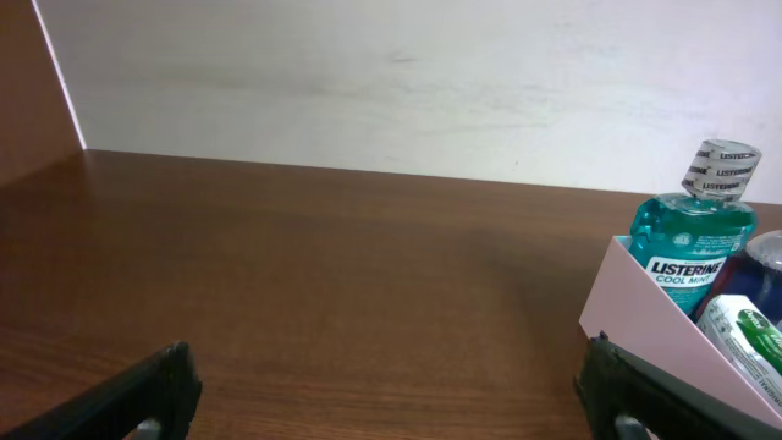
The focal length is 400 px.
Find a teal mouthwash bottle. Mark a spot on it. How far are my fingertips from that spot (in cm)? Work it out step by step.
Where the fingertips would meet: pixel (388, 361), depth ≈ 9.5 cm
Teal mouthwash bottle: pixel (693, 226), depth ≈ 26.3 cm
Ahead = object depth - fingertip depth = 26.3 - 9.5 = 16.8 cm
Right of the fingertips ≈ 20.3 cm
Down from the fingertips ≈ -3.0 cm
Distance = √(ahead² + right² + down²) = √(16.8² + 20.3² + (-3.0)²) = 26.5 cm
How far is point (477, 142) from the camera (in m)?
0.60
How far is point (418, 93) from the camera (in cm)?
57.2
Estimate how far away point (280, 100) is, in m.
0.59
